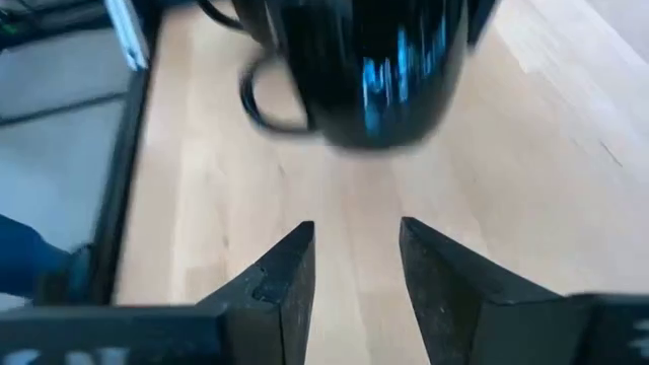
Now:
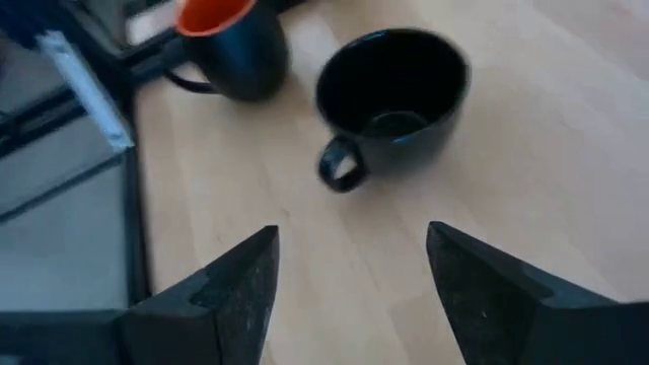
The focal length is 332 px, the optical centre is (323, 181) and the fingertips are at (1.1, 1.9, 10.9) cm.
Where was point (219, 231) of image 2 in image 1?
[209, 172]
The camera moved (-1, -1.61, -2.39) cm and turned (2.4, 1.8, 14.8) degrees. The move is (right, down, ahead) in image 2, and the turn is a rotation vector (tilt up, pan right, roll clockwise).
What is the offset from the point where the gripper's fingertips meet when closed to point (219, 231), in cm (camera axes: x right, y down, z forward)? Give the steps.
In image 1: (209, 172)
Lens distortion: small
Corrected for the turn = (209, 172) rotated by (-2.4, -1.8, -14.8) degrees = (200, 217)
Parallax in x = 200 − 219 = -19 px
Pixels from centre = 200 − 323 = -123 px
Depth = (focal length × move right − pixels from centre × move ahead) ÷ parallax = (332 × (-1) − (-123) × (-2.39)) ÷ (-19) = (-332 − 293.97) ÷ (-19) = -625.97 ÷ (-19) = 32.9 cm
Right of the camera = (x − centre x) × depth ÷ focal length = (219 − 323) × 32.9 ÷ 332 = -10.3 cm
Down from the camera = (y − centre y) × depth ÷ focal length = (231 − 181) × 32.9 ÷ 332 = 5.0 cm
From the fingertips = (right, down, depth) − fingertips = (-10.3, 5.0, 32.9) − (1.1, 1.9, 10.9) = (-11.4, 3.1, 22.0) cm
Between the fingers? no
